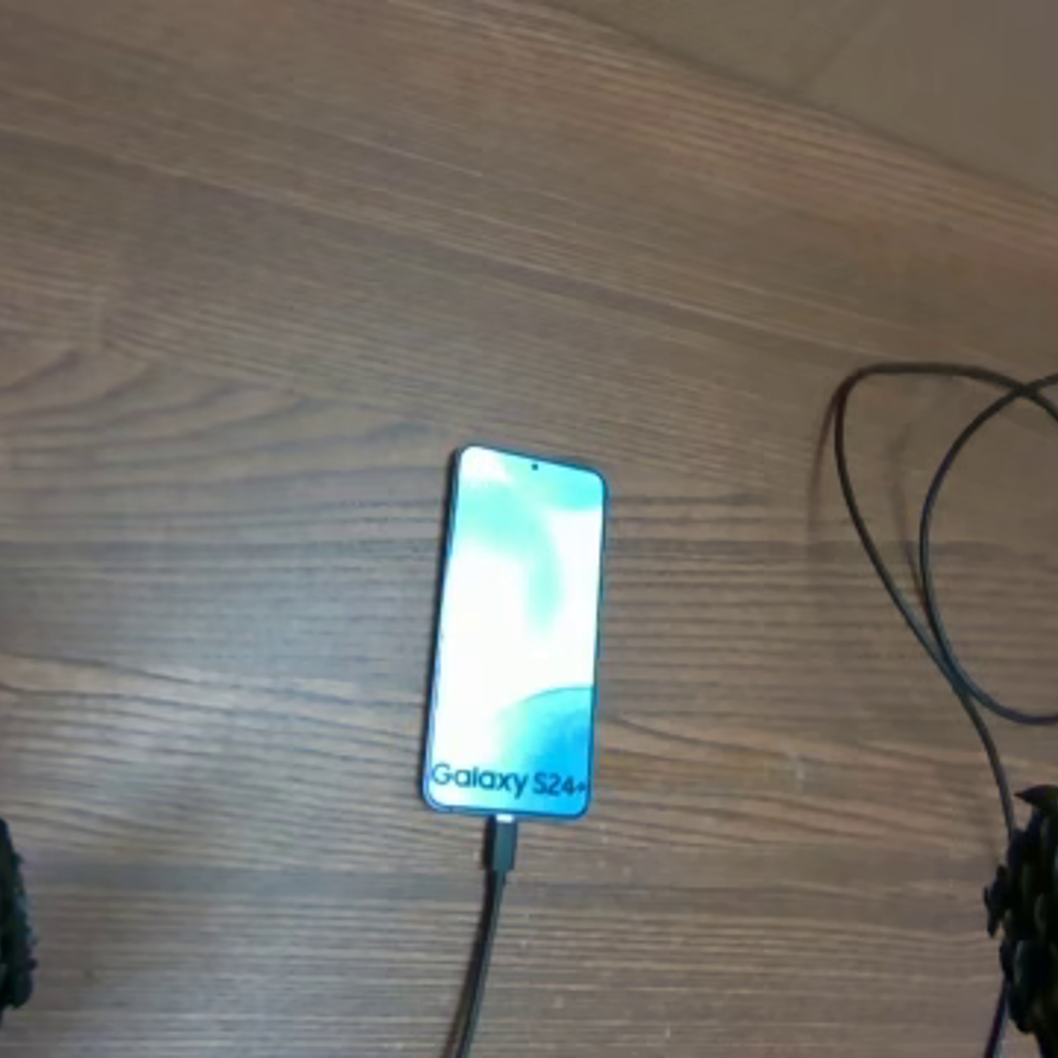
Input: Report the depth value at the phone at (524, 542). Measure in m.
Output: 0.429
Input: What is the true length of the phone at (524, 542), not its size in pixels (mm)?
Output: 156
